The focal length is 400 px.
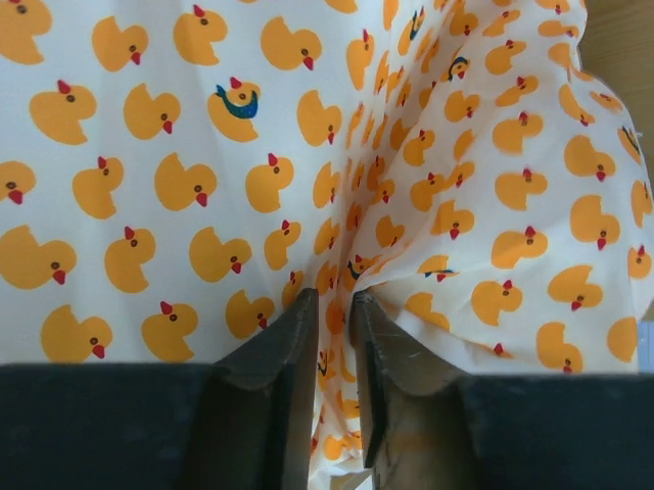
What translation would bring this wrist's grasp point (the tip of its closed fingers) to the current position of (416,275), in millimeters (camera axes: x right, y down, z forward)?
(26, -10, -21)

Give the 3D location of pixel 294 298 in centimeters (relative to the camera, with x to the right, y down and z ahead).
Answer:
(-1.2, 1.7, 13.1)

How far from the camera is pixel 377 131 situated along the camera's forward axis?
15.3 centimetres

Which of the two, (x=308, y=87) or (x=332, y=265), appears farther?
(x=332, y=265)

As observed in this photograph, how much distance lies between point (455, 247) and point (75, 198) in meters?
0.108

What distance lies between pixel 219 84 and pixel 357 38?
0.043m

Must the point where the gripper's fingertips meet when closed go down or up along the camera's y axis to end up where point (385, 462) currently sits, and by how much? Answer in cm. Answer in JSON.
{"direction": "down", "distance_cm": 1.8}

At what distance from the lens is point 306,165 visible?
118mm

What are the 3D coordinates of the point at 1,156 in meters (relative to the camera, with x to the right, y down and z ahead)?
(-0.082, -0.022, 0.098)

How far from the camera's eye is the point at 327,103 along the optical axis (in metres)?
0.118

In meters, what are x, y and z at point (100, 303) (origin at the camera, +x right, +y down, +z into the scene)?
(-0.060, 0.015, 0.103)

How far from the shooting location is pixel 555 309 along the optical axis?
12.8 cm

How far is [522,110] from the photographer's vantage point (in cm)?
13.2

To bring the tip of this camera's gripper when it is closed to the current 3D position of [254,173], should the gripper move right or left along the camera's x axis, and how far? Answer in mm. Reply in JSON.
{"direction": "left", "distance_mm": 23}

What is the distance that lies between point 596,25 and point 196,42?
0.231 metres

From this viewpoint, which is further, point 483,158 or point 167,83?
point 483,158

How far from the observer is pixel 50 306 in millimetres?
101

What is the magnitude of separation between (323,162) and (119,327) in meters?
0.073

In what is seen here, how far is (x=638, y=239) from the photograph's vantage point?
128mm

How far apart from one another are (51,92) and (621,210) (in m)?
0.169

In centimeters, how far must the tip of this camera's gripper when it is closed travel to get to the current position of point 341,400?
4.1

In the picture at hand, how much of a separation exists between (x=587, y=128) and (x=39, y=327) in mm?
171

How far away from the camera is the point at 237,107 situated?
10.8 cm

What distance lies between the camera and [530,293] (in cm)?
12.8

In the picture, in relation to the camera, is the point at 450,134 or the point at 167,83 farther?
the point at 450,134
